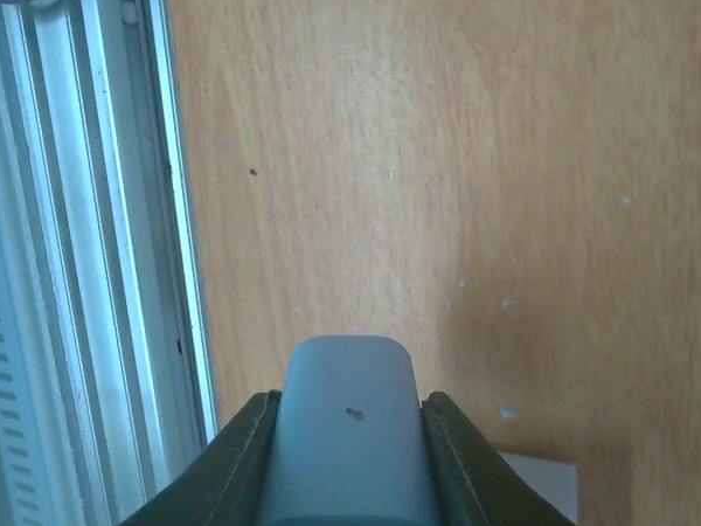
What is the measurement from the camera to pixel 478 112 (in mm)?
125

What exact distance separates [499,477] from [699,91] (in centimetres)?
9.9

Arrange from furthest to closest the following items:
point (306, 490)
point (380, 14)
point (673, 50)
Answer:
point (380, 14), point (673, 50), point (306, 490)

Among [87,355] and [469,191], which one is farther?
[87,355]

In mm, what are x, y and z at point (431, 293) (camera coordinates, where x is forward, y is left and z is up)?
(141, -25, -9)

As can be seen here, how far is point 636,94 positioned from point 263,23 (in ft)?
0.36

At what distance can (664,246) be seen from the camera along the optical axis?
0.370 feet

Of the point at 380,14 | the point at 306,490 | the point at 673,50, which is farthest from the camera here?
the point at 380,14

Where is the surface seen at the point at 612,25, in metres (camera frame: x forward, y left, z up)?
(0.108, -0.063, 0.057)

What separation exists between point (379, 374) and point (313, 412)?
0.047 feet

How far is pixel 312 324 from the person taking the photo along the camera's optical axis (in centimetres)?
16.1

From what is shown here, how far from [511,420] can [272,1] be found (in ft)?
0.49

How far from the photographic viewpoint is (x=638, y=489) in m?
0.13

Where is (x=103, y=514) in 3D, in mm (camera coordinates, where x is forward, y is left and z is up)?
(236, 127, -130)

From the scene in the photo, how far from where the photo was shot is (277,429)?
0.08 m

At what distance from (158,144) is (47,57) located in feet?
0.21

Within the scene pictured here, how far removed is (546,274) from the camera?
0.13m

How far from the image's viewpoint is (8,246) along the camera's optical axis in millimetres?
223

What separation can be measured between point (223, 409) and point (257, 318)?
4.6 cm

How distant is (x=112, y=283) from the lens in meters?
0.20

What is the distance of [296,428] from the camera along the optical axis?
0.256 ft

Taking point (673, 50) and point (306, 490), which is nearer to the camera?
point (306, 490)

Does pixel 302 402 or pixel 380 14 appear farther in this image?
pixel 380 14
